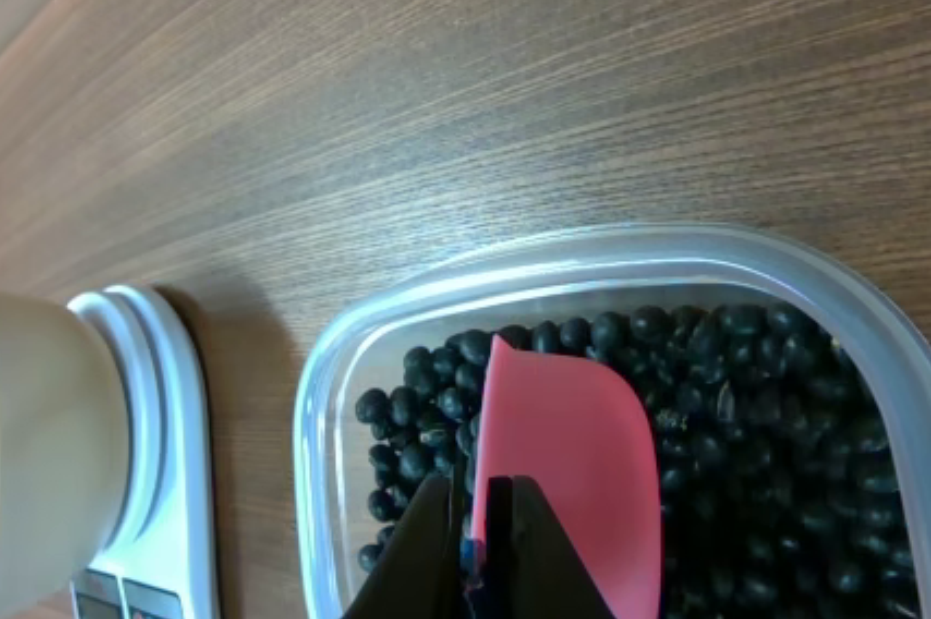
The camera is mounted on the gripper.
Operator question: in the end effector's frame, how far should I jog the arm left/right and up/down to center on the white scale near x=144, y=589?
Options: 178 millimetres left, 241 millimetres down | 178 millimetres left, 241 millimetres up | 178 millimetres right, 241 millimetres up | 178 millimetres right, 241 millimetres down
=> 178 millimetres left, 241 millimetres down
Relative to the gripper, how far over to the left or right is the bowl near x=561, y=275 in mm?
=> 16 millimetres right.
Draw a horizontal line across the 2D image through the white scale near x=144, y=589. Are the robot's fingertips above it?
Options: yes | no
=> yes
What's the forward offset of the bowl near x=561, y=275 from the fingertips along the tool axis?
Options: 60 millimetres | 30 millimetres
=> 60 millimetres
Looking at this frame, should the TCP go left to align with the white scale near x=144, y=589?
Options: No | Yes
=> Yes
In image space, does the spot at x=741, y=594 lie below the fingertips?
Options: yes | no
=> yes
